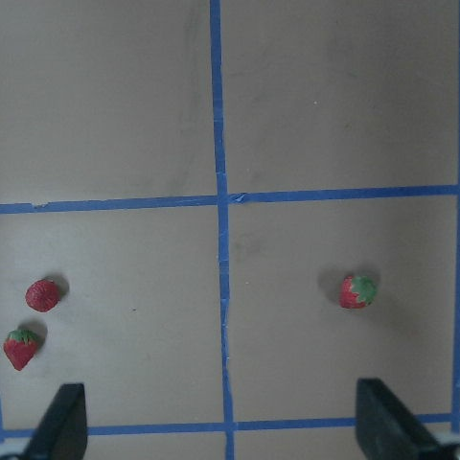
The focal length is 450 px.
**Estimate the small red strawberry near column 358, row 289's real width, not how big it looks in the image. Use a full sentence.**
The small red strawberry near column 358, row 289 is approximately 3.2 centimetres in width.

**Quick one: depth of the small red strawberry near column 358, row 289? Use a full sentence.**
The small red strawberry near column 358, row 289 lies at roughly 42.5 centimetres from the camera.

